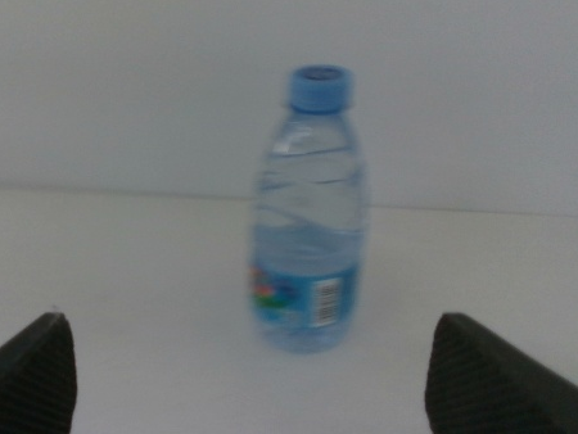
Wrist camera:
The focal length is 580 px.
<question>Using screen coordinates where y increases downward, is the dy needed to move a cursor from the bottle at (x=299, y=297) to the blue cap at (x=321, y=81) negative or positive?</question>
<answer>negative</answer>
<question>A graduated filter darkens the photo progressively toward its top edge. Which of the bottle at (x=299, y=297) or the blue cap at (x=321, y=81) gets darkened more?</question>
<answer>the blue cap</answer>
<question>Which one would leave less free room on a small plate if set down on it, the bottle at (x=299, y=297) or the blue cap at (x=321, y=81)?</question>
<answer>the bottle</answer>
